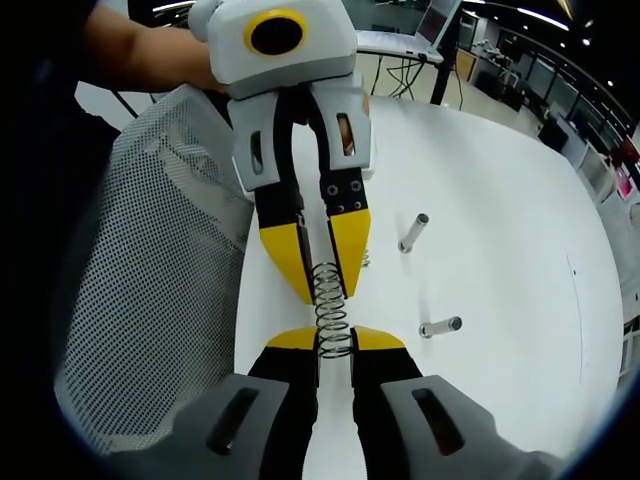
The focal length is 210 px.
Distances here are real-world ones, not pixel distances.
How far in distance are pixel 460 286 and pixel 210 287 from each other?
0.929 feet

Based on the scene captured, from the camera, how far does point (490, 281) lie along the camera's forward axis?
20.4cm

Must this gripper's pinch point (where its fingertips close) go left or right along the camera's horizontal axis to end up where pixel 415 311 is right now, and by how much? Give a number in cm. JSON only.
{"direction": "right", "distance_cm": 8.4}

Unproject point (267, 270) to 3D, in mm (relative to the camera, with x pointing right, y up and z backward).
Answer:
(-64, -35, -216)

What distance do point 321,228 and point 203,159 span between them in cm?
17.0

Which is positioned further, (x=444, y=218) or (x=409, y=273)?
(x=444, y=218)

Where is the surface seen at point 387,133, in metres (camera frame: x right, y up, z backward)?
(0.107, 0.189, -0.341)

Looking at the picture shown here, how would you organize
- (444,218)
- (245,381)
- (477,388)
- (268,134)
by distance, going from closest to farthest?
(245,381)
(268,134)
(477,388)
(444,218)

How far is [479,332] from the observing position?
0.174m

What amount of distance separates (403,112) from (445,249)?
0.336 m

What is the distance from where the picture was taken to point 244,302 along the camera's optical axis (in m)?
0.199

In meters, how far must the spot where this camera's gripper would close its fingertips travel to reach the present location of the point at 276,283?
0.102

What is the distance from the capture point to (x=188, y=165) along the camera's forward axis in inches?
7.62

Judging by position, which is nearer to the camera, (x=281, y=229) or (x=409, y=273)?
(x=281, y=229)

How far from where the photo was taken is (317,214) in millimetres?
251

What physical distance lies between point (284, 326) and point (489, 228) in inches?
11.67

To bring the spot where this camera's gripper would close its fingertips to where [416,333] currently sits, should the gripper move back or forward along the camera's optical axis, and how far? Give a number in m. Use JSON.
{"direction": "forward", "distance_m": 0.056}

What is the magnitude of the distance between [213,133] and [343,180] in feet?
0.706

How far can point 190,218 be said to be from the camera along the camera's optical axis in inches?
7.78

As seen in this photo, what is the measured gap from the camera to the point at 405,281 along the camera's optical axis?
209mm

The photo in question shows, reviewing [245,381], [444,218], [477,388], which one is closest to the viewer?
[245,381]

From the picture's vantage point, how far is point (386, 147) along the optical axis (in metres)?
0.319

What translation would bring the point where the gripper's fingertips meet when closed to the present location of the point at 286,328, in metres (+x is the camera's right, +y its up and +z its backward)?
(-0.044, -0.024, -0.060)

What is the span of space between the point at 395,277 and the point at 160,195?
25.7 centimetres

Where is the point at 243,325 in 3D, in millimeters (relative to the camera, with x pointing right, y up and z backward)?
(-84, -87, -186)

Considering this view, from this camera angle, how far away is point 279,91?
0.311 feet

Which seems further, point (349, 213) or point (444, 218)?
point (444, 218)
